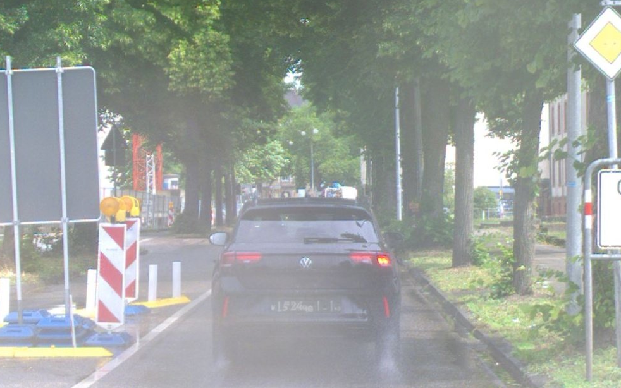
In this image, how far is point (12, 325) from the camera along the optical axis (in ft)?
81.0

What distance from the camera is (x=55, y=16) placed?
39.9 meters

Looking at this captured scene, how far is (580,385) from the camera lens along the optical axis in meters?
16.6

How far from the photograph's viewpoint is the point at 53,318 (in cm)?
2283

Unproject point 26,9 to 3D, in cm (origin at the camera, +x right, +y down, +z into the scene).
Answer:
(-525, -340, 4024)

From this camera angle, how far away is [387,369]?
19.3 meters

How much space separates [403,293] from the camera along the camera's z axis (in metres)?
19.3

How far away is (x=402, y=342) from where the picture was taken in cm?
1919

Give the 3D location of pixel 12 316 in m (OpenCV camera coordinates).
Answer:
(-3.17, 1.30, 22.97)

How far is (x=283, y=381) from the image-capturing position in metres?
19.2

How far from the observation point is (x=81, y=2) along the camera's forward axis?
39657 mm

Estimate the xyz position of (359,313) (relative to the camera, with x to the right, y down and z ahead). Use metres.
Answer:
(0.43, 1.05, 19.08)
